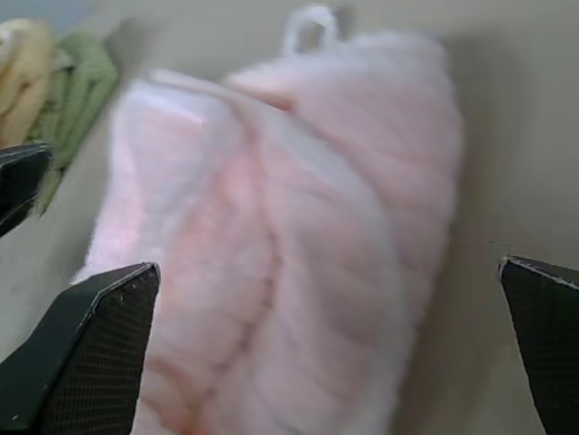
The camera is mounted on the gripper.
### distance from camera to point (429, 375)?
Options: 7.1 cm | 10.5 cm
10.5 cm

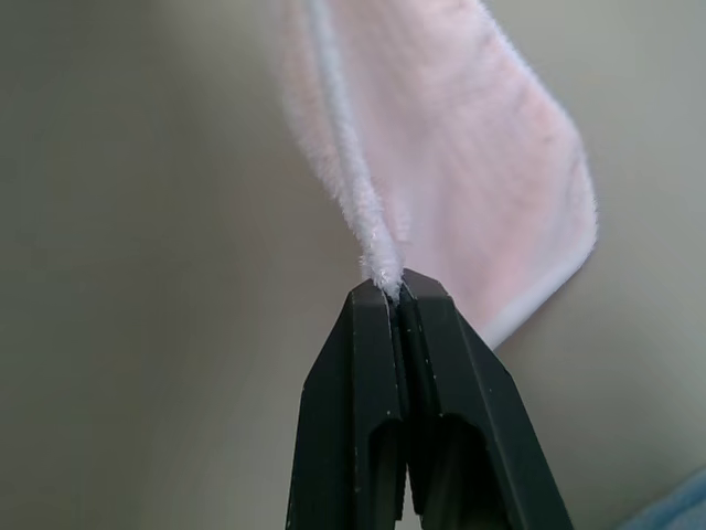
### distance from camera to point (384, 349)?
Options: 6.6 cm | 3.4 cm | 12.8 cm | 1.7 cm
6.6 cm

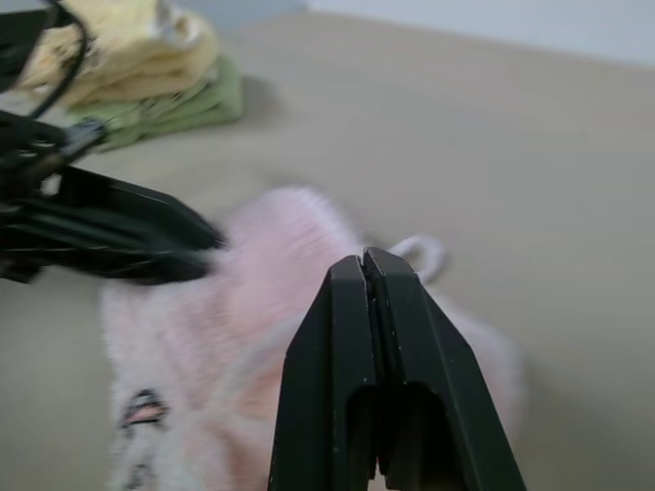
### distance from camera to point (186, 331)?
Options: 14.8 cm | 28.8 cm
14.8 cm

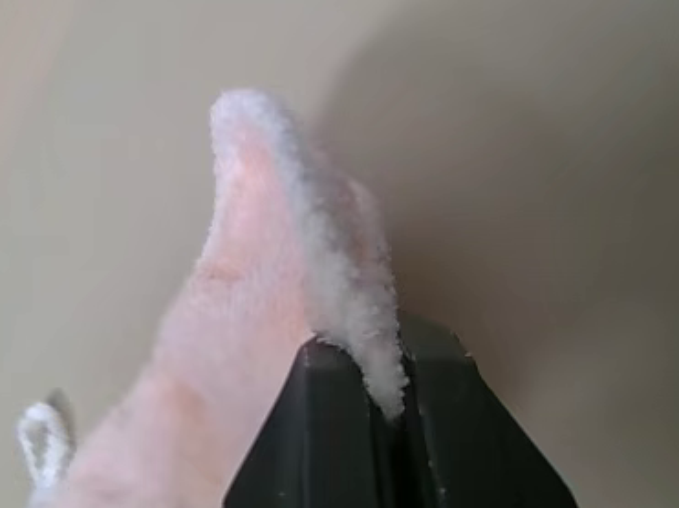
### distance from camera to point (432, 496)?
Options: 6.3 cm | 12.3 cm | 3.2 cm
6.3 cm

